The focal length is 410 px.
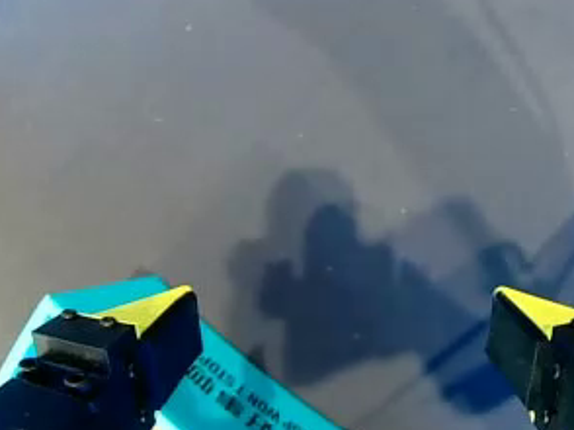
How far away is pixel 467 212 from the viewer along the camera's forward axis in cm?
31.0

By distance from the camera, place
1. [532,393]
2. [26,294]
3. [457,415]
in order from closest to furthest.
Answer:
[532,393] → [457,415] → [26,294]

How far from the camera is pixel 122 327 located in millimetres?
87

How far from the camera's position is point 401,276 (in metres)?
0.32

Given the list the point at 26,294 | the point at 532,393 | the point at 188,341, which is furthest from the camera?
the point at 26,294

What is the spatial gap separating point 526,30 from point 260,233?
30.1 centimetres

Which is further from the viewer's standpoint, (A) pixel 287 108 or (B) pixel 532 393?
(A) pixel 287 108

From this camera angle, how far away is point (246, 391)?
27.3 centimetres

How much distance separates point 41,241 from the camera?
356 mm

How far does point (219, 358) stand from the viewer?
0.957ft

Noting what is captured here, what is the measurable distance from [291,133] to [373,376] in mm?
209

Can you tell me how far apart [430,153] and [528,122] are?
0.10m

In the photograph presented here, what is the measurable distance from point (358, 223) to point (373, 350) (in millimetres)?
104

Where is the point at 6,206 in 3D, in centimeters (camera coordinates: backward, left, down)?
(-36.3, 29.6, 0.6)

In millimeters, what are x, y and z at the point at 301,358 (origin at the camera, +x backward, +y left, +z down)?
(-323, -9, 117)

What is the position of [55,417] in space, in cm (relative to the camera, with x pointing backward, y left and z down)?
(-5.8, 4.1, 3.7)

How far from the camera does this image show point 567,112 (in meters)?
0.30

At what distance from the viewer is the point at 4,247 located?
0.36 meters

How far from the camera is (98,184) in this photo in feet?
1.15

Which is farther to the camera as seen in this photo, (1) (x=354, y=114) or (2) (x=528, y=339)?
(1) (x=354, y=114)

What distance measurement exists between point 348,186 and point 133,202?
18.4cm

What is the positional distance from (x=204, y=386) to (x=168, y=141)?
0.20 meters

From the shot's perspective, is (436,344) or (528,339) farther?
(436,344)
